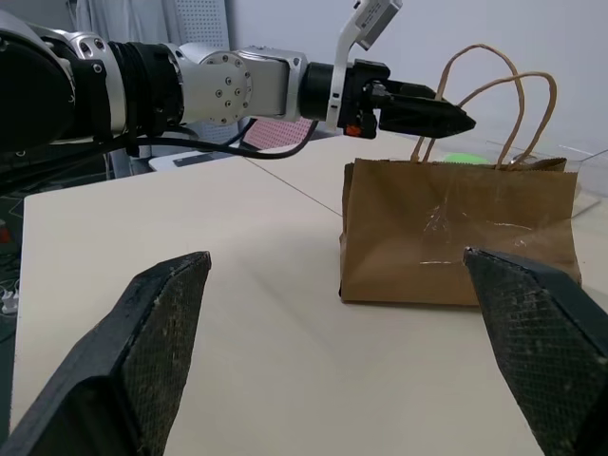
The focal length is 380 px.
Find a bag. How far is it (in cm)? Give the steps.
Position in the image: (457, 237)
Edges: (343, 192), (574, 183)
Apparent span = √((574 − 343)² + (192 − 183)²) = 231 px
Physical span ≈ 20.7 cm
Distance from the camera = focal length × physical span / apparent span = 380 × 20.7 / 231 = 34.1 cm
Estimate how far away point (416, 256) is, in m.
0.35
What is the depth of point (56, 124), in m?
0.22
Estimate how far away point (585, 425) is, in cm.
6.1
